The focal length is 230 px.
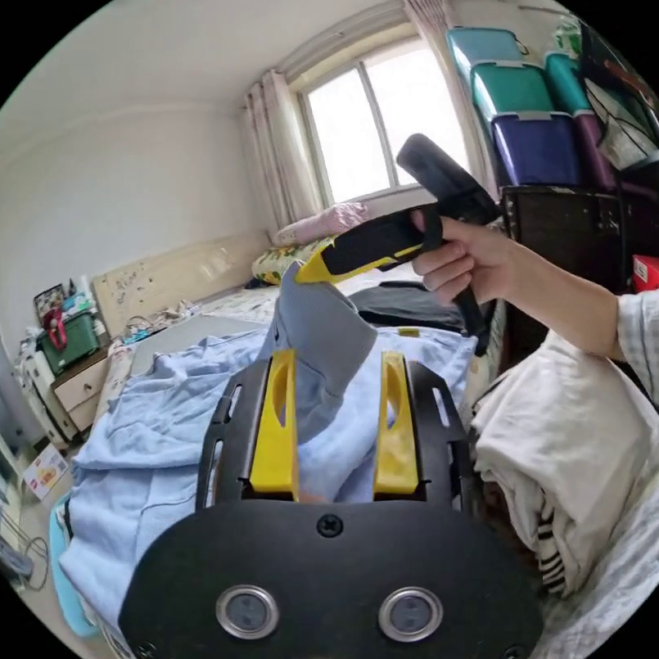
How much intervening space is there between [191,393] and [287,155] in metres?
3.184

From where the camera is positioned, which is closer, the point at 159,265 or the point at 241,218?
the point at 159,265

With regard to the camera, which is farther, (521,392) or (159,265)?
(159,265)

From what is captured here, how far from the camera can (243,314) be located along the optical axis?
1284mm

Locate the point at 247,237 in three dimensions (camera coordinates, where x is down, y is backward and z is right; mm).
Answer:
(-1410, -3254, -1250)

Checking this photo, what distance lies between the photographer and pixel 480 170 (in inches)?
53.07

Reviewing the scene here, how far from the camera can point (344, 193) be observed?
2768 mm

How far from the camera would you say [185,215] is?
253.0cm

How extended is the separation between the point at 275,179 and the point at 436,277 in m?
3.338

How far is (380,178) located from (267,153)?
63.38 inches

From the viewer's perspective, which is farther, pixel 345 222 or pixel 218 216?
pixel 218 216

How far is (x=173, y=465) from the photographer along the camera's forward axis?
10.18 inches

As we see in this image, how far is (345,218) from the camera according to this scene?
2052 mm

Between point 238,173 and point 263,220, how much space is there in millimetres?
860

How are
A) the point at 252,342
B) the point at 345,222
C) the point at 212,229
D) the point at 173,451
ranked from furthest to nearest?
1. the point at 212,229
2. the point at 345,222
3. the point at 252,342
4. the point at 173,451

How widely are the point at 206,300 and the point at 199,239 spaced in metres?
0.858

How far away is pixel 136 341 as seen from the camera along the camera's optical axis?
64.57 inches

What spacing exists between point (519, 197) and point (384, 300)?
1095mm

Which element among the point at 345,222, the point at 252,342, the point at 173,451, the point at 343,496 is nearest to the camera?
the point at 343,496

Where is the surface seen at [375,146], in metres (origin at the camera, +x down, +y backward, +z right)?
(-2.178, -2.216, 0.524)

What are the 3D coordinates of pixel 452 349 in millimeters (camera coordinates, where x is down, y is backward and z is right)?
(40, -460, 270)

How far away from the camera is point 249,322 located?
1.062 meters

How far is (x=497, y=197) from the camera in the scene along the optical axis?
132.1 centimetres
